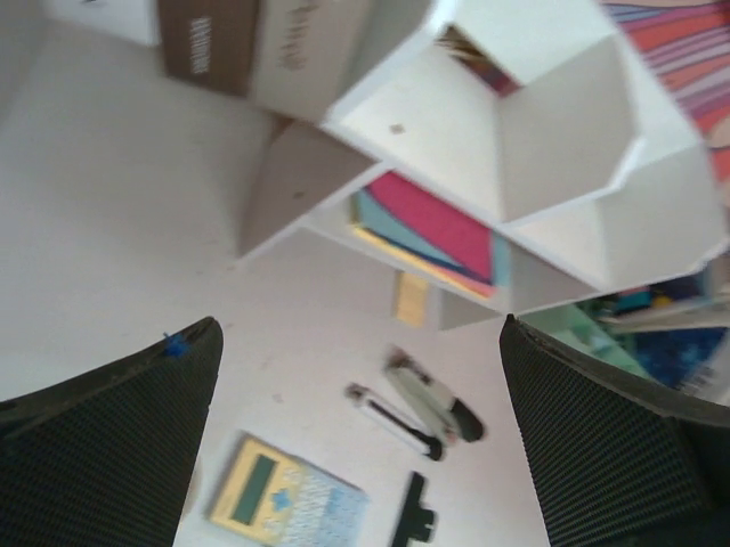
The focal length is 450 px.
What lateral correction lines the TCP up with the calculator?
Left by 8.2 centimeters
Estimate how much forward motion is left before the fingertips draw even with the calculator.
Approximately 2.4 centimeters
